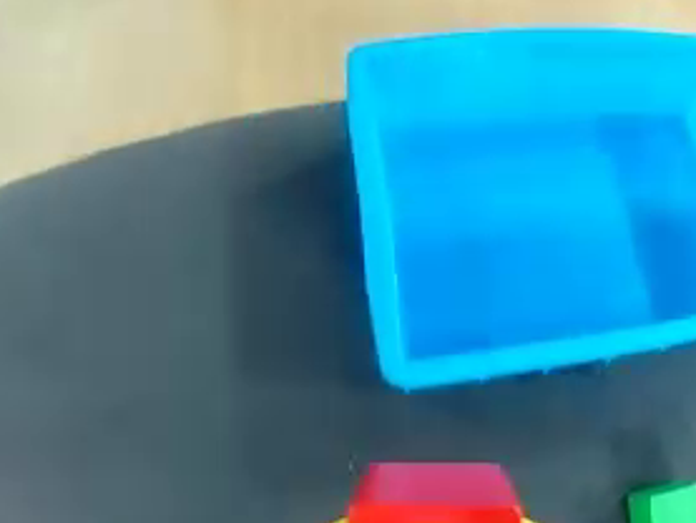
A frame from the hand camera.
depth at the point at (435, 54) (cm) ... 24.9
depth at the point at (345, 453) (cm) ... 25.2
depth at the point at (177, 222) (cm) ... 31.6
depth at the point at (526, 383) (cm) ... 25.1
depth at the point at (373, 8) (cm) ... 135.2
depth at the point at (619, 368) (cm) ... 24.6
